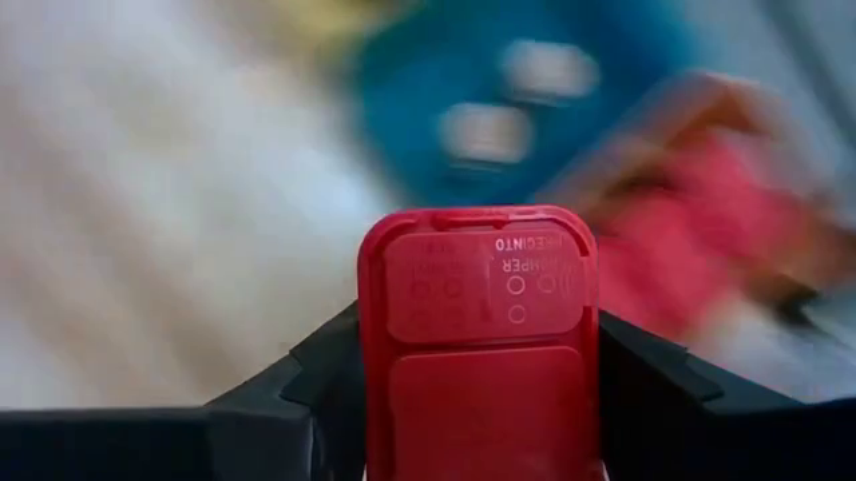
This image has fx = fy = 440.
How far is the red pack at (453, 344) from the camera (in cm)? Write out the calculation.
True size: about 4.4 cm
Opposite edges: (362, 346), (595, 342)
Apparent size = sqrt((595 - 362)^2 + (346 - 342)^2) = 233 px
Distance from the camera = focal length * true size / apparent size = 440 * 4.4 / 233 = 8.3 cm
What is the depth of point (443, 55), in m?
0.293
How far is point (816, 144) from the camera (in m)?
0.383
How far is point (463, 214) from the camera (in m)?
0.082
